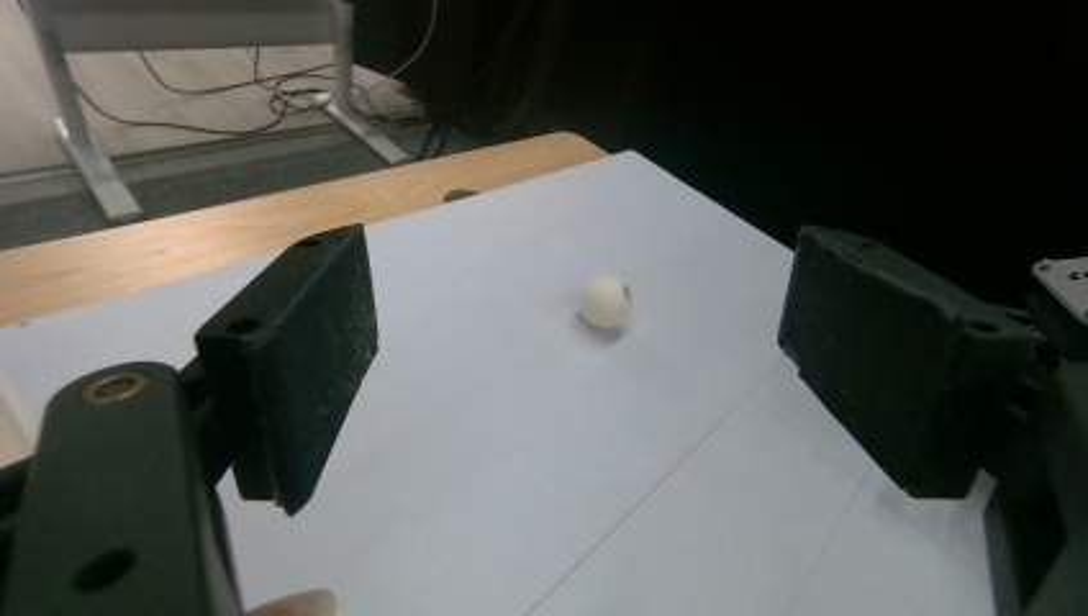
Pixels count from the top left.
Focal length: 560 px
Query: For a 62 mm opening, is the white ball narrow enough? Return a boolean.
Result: true
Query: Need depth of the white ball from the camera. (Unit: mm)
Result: 407
